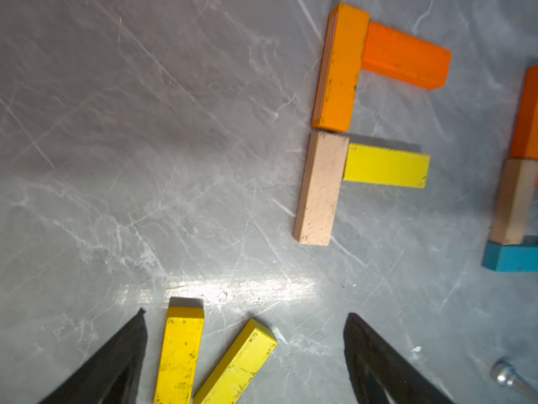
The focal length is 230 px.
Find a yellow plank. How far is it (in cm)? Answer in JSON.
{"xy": [183, 329], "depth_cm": 18.1}
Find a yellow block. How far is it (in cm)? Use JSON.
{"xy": [251, 349], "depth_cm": 19.8}
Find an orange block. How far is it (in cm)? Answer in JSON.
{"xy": [398, 56], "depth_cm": 19.0}
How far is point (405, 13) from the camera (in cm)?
20.0
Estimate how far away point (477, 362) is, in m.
0.293
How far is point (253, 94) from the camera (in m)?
0.180
